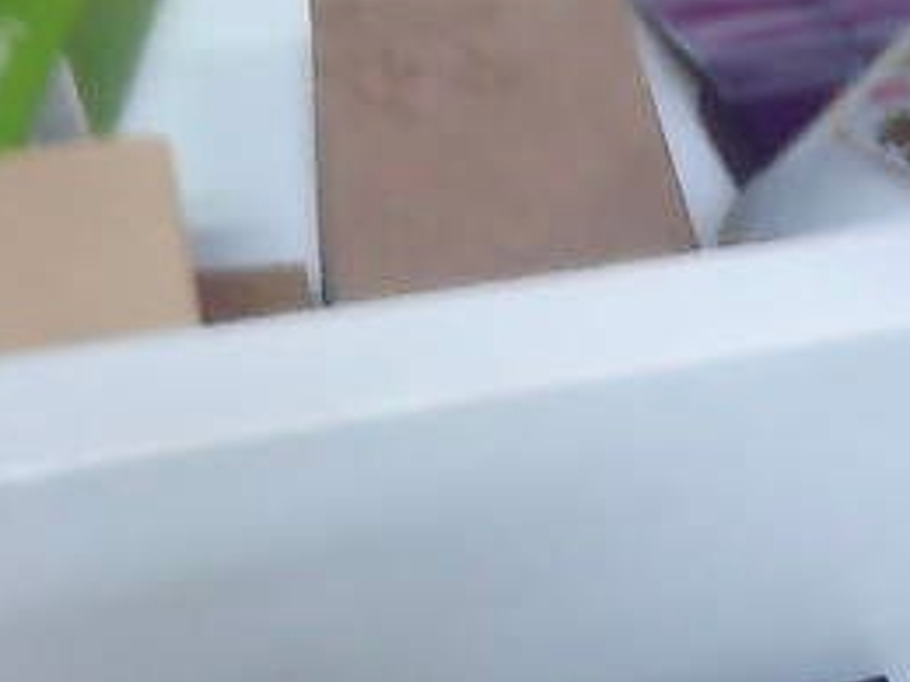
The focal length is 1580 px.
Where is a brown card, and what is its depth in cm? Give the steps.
Position in the image: (491, 148)
Edge pixels: (319, 146), (653, 109)
Apparent size = sqrt((653 - 319)^2 + (146 - 109)^2) = 336 px
Actual size ≈ 8.0 cm
Distance = focal length * actual size / apparent size = 1580 * 8.0 / 336 = 37.6 cm
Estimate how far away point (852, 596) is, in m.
0.224
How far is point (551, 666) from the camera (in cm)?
21.1
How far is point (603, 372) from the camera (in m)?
0.179
